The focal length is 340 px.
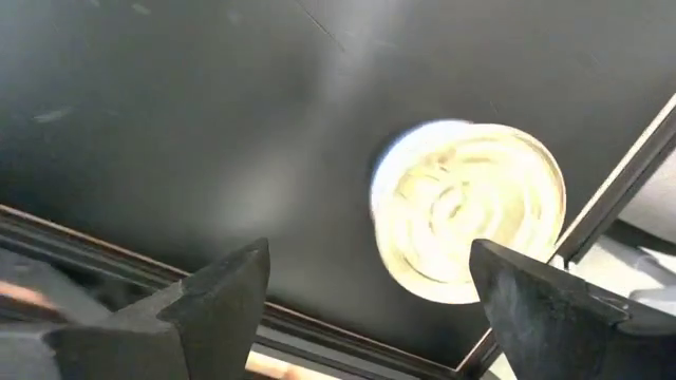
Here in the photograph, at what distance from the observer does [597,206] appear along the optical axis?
200 mm

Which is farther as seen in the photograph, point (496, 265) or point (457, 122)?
point (457, 122)

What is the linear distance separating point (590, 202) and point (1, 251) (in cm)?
31.1

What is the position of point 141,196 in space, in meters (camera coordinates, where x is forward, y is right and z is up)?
(0.170, -0.100, -0.002)

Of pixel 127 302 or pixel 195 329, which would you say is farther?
pixel 127 302

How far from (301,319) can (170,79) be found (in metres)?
0.147

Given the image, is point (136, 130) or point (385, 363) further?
point (385, 363)

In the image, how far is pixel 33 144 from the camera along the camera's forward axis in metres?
0.155

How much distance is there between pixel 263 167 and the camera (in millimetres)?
171

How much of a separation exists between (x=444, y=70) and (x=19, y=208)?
0.709ft

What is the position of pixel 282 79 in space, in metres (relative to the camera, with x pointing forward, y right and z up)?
(0.157, -0.027, 0.052)

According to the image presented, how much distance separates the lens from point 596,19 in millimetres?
162

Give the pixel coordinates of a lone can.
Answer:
[466,211]

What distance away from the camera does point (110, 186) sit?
6.54 inches

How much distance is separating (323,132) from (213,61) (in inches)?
2.30

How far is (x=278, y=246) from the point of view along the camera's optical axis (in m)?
0.187

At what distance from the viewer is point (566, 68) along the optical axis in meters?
0.169

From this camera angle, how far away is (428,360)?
9.00 inches
